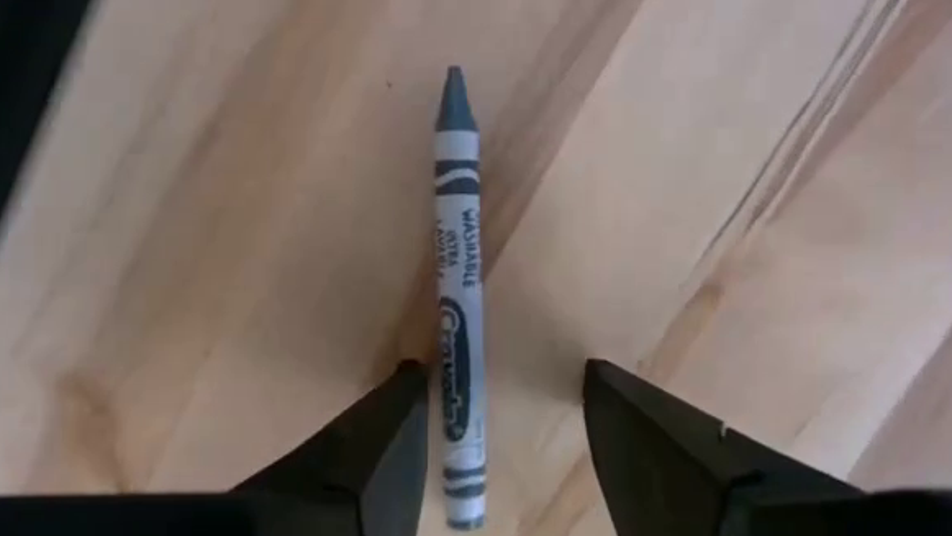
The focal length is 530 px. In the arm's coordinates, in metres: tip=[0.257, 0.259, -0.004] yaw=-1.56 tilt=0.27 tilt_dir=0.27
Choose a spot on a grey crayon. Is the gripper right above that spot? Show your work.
Grey crayon: at (454, 292)
Spot straight below the gripper: (516, 376)
Error right in the picture ≈ -0.012 m
Error up in the picture ≈ 0.019 m
Picture right, in the arm's axes = (cos(yaw), sin(yaw)) = (cos(-1.56), sin(-1.56)) = (0.011, -1.000)
Picture up, in the arm's axes = (-sin(yaw), cos(yaw)) = (1.000, 0.011)
Move = error right × picture right + error up × picture up = -0.012 × (0.011, -1.000) + 0.019 × (1.000, 0.011) = (0.019, 0.012) m
Target = tip + move = (0.257, 0.259) + (0.019, 0.012) = (0.276, 0.271) m
Distance to move = √(0.019² + 0.012²) = 0.022 m
Lined up (within 0.02 m)? 0.022 ≥ 0.02, so no
